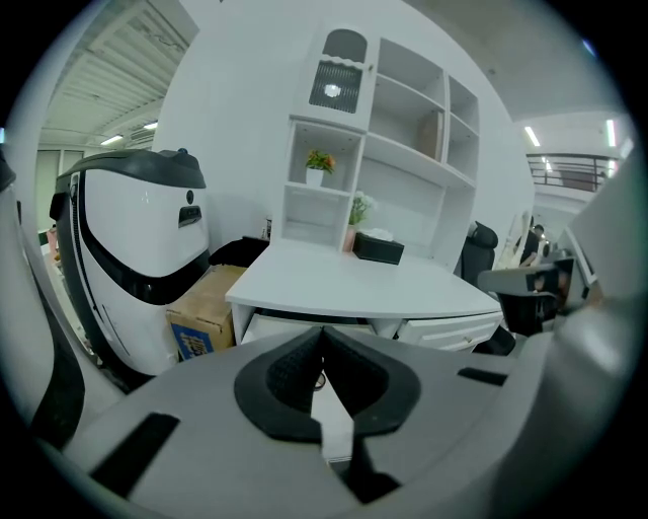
Query: What's the depth to the spot at x=281, y=300?
Result: 28.5 cm.
Query: I want to know how far the spot at x=375, y=315 is from the camera.
Result: 30.1 cm.
Query: Is the spot at x=411, y=321 less than 20 cm out from the lens? (yes/no)
Result: No.
